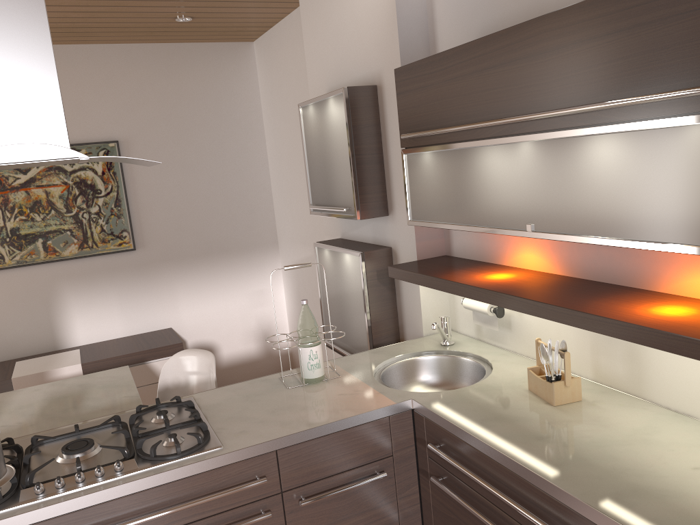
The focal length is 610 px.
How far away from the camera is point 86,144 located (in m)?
4.27

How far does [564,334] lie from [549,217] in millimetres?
630

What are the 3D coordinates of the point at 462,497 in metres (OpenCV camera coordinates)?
(0.35, 0.72, 1.87)

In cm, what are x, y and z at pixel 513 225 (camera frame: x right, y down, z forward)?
(49, -11, 183)

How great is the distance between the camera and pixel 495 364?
7.60 ft

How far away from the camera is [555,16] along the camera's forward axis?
5.06 ft

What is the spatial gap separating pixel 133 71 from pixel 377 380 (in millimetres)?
3211

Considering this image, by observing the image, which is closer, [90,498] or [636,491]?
[636,491]

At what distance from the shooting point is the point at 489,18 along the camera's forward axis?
2233mm

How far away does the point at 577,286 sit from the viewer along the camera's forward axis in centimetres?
193

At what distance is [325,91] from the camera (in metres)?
3.29

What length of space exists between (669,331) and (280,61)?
3.46 m

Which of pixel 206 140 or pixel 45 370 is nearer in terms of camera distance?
pixel 45 370

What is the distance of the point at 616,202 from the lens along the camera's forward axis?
1472mm

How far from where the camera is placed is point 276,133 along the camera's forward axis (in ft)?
15.0

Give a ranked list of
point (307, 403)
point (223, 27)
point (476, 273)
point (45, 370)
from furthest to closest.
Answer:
point (223, 27) > point (45, 370) > point (476, 273) > point (307, 403)

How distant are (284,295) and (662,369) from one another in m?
3.56

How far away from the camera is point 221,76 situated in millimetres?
4628

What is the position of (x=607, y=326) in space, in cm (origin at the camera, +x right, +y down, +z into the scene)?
(67, 17, 157)

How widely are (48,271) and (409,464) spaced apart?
10.7ft

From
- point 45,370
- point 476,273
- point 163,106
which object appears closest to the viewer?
point 476,273

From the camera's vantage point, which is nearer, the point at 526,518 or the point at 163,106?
the point at 526,518

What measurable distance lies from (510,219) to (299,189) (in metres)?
2.64
